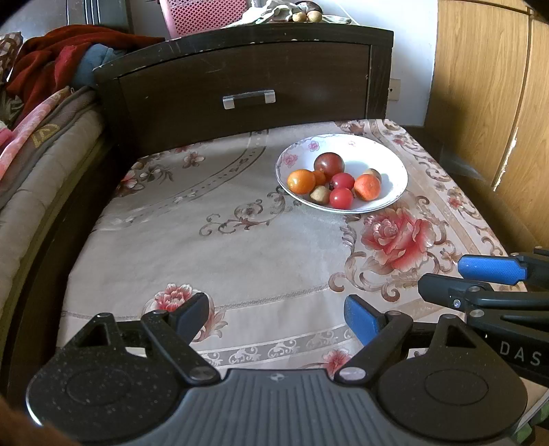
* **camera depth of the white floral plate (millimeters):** 377
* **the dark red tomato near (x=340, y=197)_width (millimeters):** 28
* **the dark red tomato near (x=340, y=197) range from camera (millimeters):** 297
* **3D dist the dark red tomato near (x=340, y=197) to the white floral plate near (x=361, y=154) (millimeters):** 131
